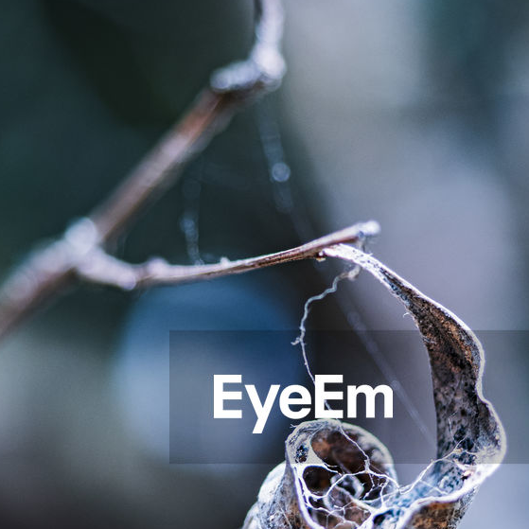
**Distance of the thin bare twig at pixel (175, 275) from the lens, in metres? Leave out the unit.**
0.088

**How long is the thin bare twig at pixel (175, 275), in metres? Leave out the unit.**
0.027

